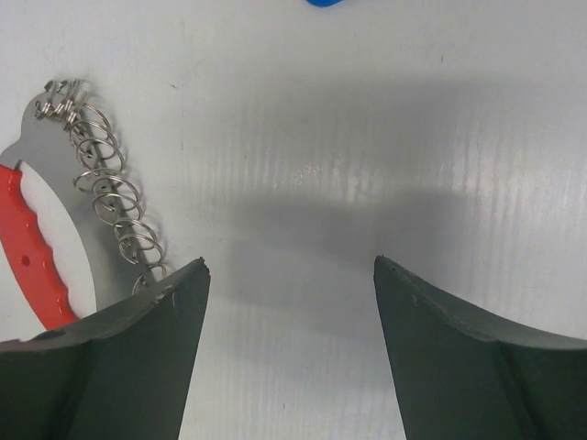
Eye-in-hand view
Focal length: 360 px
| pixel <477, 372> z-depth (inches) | 2.7 |
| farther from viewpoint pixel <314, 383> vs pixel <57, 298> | pixel <57, 298> |
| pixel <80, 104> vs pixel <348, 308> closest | pixel <348, 308> |
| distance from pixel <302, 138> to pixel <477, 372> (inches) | 4.5 |
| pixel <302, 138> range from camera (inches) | 6.1 |
